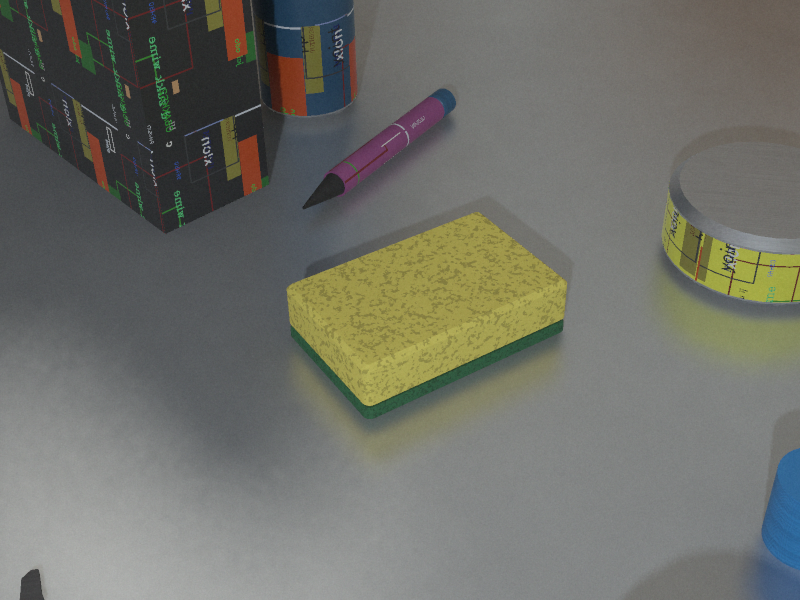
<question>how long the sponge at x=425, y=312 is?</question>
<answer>0.101 m</answer>
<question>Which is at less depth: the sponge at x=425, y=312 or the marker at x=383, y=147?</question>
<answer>the sponge</answer>
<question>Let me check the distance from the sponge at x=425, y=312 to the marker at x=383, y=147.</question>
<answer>0.152 m</answer>
